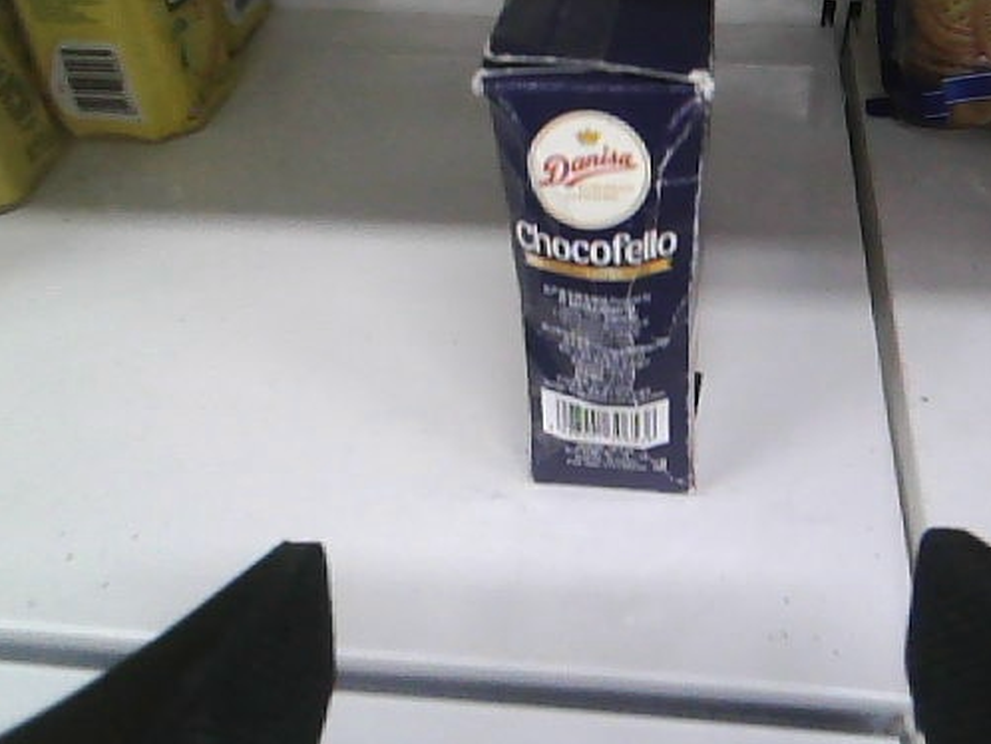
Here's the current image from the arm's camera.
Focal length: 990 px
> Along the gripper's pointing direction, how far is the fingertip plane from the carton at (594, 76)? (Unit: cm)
Roughly 8.2 cm.
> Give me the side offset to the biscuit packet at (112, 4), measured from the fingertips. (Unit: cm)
17.5 cm to the left, more or less.
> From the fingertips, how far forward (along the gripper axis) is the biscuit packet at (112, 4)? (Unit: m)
Roughly 0.275 m ahead of the tips.
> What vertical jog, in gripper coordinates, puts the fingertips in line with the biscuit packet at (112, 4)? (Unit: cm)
Go 6.2 cm up.
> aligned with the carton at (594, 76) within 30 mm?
No.
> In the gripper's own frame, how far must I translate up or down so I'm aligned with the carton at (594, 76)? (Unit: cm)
It's 5.5 cm up.
